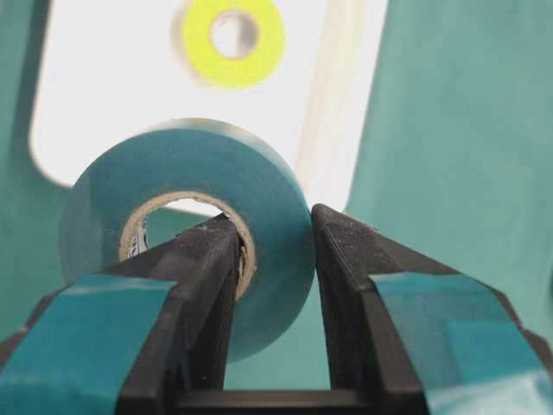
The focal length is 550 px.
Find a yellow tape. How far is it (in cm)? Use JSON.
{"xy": [237, 73], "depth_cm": 40.1}
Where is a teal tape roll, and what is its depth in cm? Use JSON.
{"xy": [212, 162], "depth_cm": 14.0}
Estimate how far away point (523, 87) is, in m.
0.413
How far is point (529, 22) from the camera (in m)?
0.411
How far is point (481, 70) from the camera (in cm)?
41.4
